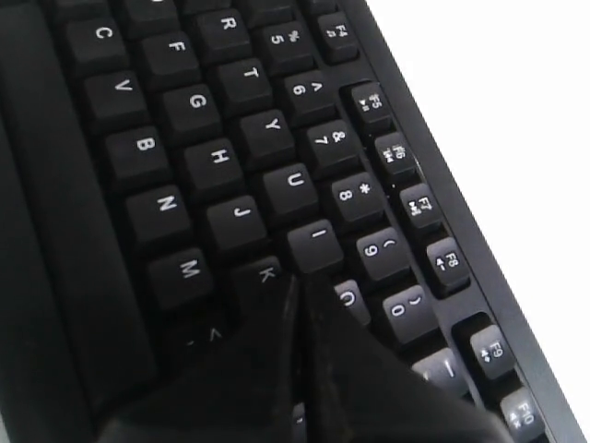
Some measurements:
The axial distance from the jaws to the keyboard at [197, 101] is 4.0 centimetres.
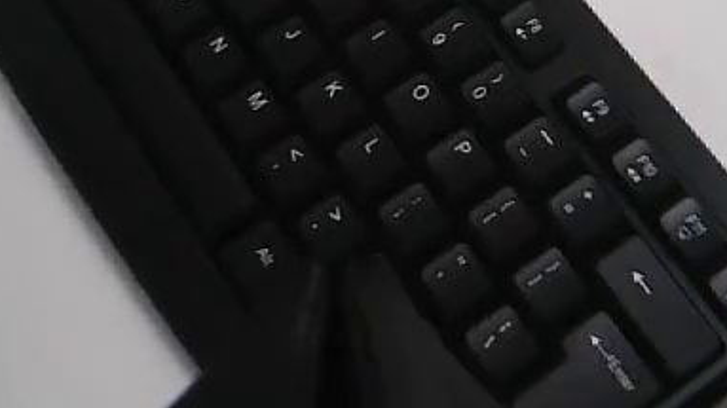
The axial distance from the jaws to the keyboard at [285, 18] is 15.5 centimetres.
